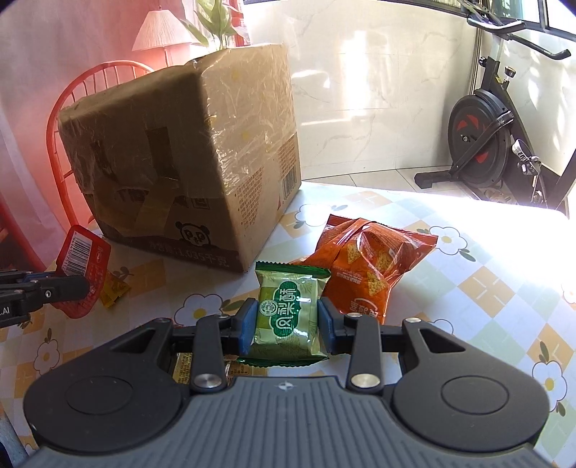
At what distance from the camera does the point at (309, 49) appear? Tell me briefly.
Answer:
The point at (309, 49) sits about 1.036m away.
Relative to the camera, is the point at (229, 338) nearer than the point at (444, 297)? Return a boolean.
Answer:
true
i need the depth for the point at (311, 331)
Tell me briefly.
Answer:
I'd say 0.128m.
